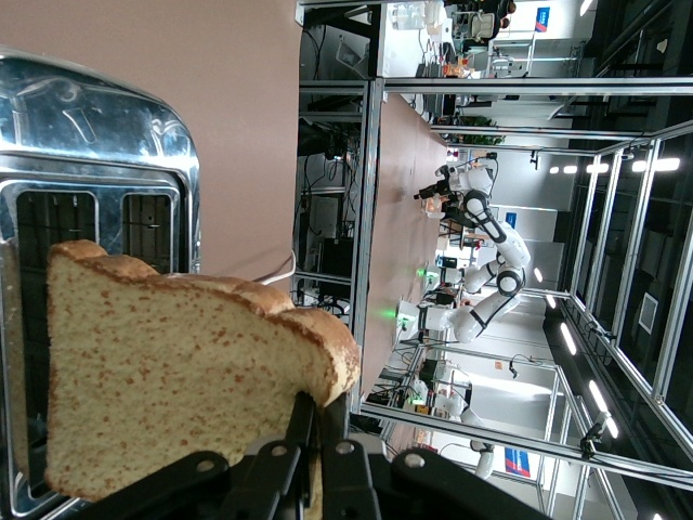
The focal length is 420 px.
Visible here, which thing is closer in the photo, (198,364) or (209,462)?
(209,462)

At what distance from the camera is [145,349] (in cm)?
16.5

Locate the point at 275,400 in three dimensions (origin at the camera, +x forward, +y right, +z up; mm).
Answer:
(153, -27, -51)

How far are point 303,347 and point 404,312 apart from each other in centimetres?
205.0

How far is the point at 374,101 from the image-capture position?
1.35 m

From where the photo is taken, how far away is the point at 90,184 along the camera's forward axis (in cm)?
19.3

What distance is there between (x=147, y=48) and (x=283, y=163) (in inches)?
13.21

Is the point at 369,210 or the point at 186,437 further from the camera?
the point at 369,210

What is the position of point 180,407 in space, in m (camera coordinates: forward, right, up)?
(0.165, -0.067, -0.058)

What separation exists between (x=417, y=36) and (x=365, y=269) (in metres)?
1.04

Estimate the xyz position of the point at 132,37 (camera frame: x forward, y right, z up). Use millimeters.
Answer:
(418, -218, 226)

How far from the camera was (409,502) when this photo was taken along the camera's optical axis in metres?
0.10

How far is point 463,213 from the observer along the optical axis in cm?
182.8

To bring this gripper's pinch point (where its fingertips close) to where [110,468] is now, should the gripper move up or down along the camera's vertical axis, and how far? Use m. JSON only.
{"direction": "down", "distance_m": 0.030}

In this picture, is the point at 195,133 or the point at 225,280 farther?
the point at 195,133

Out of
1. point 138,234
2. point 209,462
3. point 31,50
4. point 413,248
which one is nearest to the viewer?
point 209,462

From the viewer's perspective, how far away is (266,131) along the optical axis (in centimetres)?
69.0

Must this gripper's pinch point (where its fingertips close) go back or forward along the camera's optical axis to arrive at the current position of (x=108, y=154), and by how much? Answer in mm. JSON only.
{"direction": "forward", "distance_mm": 36}

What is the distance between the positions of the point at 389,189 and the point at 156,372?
59.55 inches

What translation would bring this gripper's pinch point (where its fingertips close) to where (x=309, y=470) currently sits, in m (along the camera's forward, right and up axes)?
(-0.034, -0.002, -0.005)

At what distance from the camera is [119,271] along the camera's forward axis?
0.17 metres

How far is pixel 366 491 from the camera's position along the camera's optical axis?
0.09m

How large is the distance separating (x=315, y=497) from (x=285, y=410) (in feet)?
0.10

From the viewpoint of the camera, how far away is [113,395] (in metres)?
0.17

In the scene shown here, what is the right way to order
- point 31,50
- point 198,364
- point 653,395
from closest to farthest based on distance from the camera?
point 198,364 → point 31,50 → point 653,395

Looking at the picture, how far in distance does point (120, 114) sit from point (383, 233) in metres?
1.43

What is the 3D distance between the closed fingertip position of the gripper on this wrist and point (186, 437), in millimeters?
55
